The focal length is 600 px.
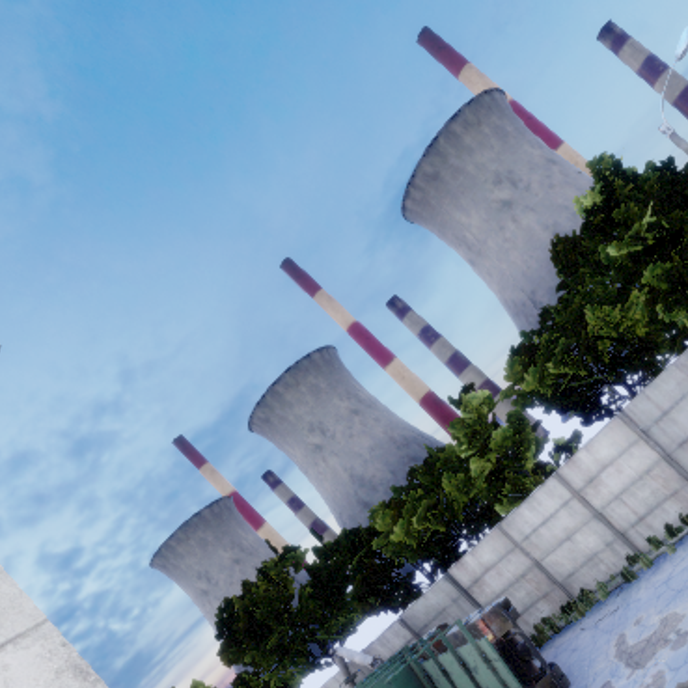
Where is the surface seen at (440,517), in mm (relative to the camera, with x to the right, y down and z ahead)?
(3747, 6635, 21561)

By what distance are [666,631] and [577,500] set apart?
5886mm

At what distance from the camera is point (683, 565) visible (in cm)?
1401

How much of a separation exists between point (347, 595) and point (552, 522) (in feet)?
45.7

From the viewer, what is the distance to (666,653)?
36.7ft

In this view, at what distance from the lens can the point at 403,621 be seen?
21204mm

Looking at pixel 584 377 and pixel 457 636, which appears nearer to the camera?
pixel 457 636

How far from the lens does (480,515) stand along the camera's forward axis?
2283 centimetres

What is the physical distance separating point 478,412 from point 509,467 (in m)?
2.23

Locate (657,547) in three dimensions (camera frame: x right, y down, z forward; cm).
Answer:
(937, 605, 1614)

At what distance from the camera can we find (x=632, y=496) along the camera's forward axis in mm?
16827

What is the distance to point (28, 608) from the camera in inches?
114

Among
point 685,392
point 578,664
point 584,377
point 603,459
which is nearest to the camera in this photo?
point 578,664

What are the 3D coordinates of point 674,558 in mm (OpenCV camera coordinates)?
(9153, 5912, 14863)

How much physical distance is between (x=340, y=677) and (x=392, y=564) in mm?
6061

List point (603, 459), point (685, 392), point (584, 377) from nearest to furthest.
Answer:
point (685, 392)
point (603, 459)
point (584, 377)

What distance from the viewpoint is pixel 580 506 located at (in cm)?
1759

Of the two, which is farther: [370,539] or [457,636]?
[370,539]

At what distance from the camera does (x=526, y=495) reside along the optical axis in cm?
1984

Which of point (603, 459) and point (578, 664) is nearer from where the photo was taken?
point (578, 664)

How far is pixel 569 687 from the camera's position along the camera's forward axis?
13.6m

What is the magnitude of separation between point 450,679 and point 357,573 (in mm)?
12196

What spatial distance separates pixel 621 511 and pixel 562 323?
8.26 m
